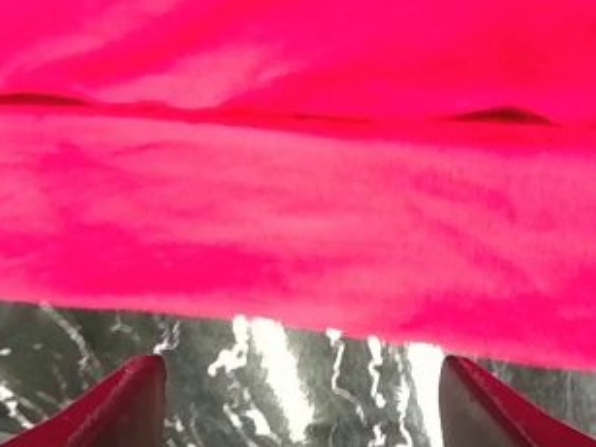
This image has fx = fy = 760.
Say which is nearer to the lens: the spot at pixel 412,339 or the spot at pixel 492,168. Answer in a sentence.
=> The spot at pixel 492,168 is closer to the camera.
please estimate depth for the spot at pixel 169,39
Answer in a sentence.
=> Its depth is about 21.2 cm.
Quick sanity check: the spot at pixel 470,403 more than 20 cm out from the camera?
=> No
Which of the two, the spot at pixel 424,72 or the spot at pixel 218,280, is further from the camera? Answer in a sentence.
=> The more distant is the spot at pixel 218,280.
